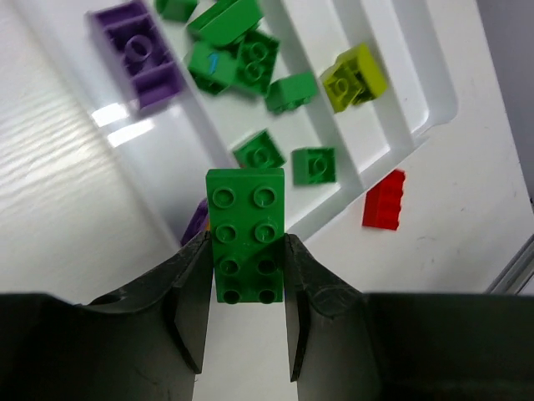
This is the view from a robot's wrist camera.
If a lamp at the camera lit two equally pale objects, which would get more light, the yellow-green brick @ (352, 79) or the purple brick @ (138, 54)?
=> the purple brick
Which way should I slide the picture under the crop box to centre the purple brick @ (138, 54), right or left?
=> right
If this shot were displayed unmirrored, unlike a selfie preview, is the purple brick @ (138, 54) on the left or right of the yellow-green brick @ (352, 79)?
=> left
